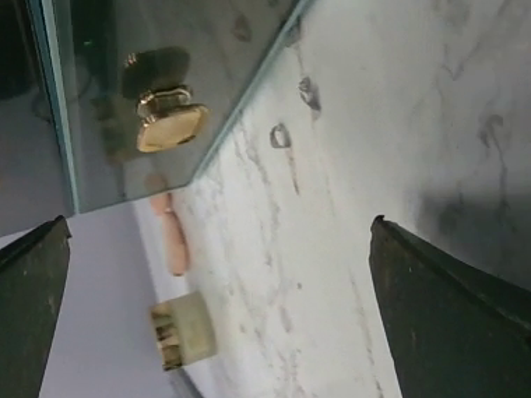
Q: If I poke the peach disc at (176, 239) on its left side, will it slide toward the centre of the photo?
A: yes
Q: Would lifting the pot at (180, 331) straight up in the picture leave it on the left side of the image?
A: yes
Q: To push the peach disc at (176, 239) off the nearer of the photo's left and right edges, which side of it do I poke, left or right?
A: right
